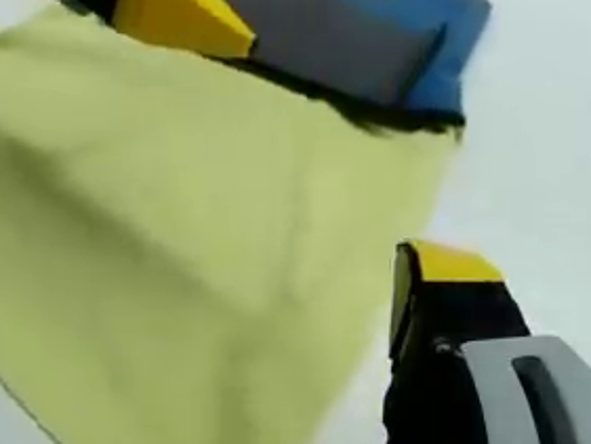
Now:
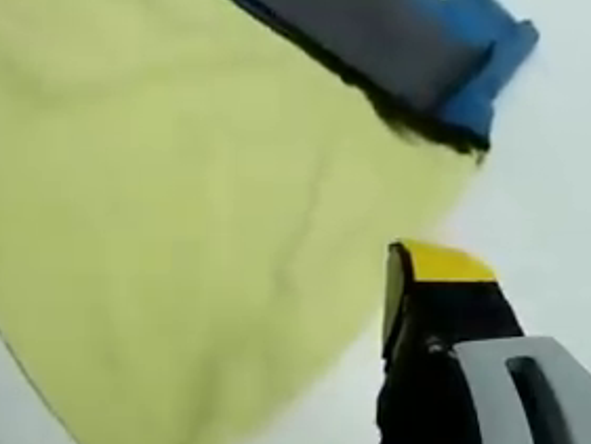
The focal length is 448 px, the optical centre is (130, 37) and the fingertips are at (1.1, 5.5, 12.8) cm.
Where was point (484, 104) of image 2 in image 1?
[450, 81]
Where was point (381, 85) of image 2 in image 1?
[343, 90]
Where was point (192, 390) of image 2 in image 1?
[215, 418]
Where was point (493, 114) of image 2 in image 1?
[461, 89]
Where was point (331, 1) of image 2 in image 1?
[278, 25]
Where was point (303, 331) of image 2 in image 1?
[314, 340]
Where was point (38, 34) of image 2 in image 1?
[5, 112]
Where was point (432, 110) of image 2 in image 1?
[398, 102]
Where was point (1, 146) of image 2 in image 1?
out of view
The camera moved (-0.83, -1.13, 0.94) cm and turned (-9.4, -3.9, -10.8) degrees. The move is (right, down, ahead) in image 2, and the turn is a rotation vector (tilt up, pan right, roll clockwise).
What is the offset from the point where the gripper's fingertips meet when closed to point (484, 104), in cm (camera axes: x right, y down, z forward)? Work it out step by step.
In image 1: (450, 81)
Lens distortion: too large to triangulate
Estimated depth ≈ 19.8 cm
Right of the camera ≈ 20.5 cm
Down from the camera ≈ 3.9 cm
Offset = (right, down, depth) − fingertips = (20.5, 3.9, 19.8) − (1.1, 5.5, 12.8) = (19.4, -1.6, 7.0) cm
Between the fingers? no
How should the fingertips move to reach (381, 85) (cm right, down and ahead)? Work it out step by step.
In image 1: (343, 90)
Lens distortion: too large to triangulate
Estimated depth ≈ 23.2 cm
Right of the camera ≈ 14.7 cm
Down from the camera ≈ 2.8 cm
Offset = (right, down, depth) − fingertips = (14.7, 2.8, 23.2) − (1.1, 5.5, 12.8) = (13.6, -2.7, 10.4) cm
Between the fingers? no
